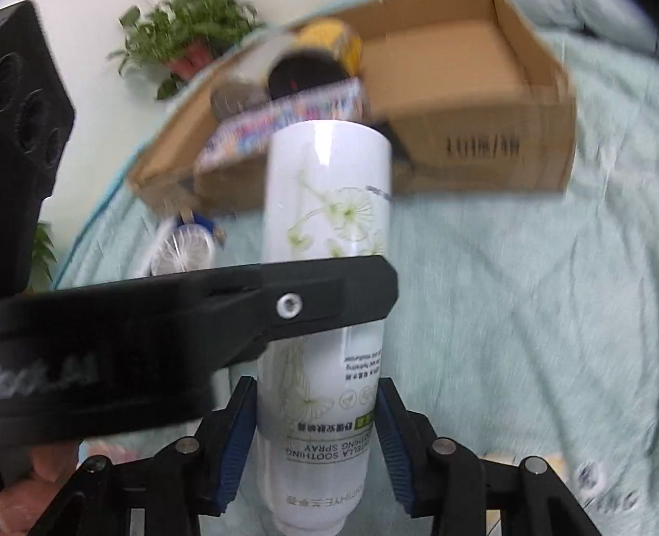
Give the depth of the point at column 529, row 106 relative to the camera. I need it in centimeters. 12.9
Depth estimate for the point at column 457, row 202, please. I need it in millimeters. 214
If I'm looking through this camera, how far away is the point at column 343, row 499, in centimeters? 10.1
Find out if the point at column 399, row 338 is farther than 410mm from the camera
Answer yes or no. No.
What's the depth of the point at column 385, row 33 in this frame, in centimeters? 42.7
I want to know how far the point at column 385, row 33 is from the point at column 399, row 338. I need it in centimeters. 50.1
